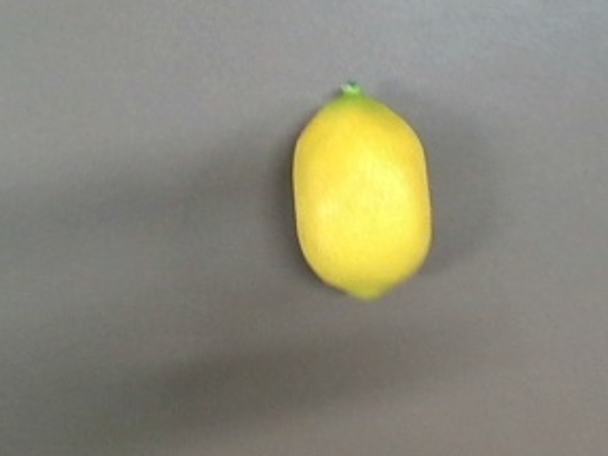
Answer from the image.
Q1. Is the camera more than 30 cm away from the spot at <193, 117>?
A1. Yes

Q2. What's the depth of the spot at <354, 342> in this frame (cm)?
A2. 40

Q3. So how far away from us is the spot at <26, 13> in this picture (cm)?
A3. 39

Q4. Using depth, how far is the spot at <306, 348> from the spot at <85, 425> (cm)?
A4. 12

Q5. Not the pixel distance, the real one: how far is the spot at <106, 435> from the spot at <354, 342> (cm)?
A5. 13

